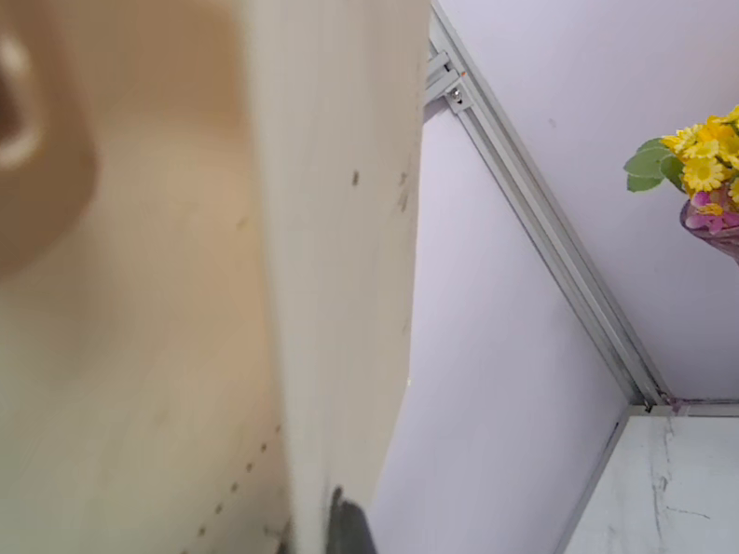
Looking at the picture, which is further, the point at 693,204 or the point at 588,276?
the point at 588,276

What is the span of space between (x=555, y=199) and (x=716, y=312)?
17.3 cm

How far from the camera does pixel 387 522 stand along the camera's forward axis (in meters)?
0.525

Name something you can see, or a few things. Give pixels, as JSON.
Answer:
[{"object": "cream postcard", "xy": [346, 119]}]

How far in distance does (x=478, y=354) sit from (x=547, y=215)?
0.159 meters

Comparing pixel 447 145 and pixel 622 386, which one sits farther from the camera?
pixel 622 386

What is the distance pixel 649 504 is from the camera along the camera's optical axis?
22.83 inches

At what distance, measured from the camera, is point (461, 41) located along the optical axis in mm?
613

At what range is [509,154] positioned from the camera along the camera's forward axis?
0.637 meters

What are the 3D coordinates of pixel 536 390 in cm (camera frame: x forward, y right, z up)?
(64.0, 16.0, -9.9)

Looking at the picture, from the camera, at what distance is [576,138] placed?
60.0cm

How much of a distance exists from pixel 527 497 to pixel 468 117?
0.340m

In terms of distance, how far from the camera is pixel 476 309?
24.05 inches

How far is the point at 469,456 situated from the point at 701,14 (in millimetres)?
389

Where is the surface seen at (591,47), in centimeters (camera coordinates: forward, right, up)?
(54.1, 19.4, 19.1)

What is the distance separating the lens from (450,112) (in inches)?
24.55

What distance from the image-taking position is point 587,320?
0.692 meters
